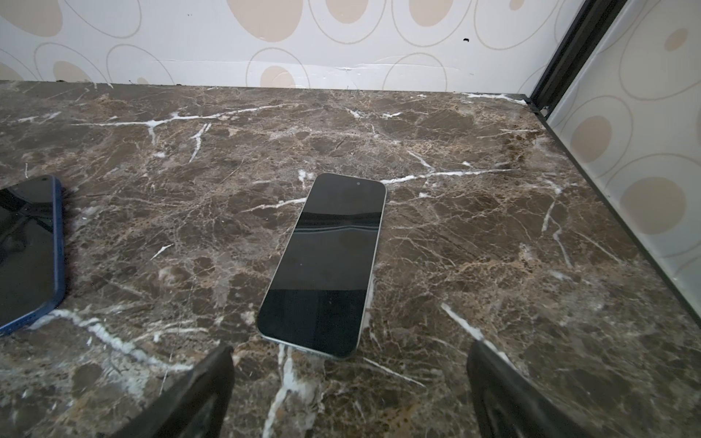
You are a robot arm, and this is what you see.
Prompt: Is the camera closer to the spot at pixel (203, 369) than to the pale-edged phone seen at (326, 265)?
[A] No [B] Yes
Response: B

Prompt: What's the range from the camera to the spot at pixel (404, 372)?
[A] 29.2 cm [B] 8.0 cm [C] 15.3 cm
Response: C

Prompt: I need to know which of the spot at pixel (317, 209) and the spot at pixel (374, 160) is farther from the camera.
[A] the spot at pixel (374, 160) [B] the spot at pixel (317, 209)
Response: A

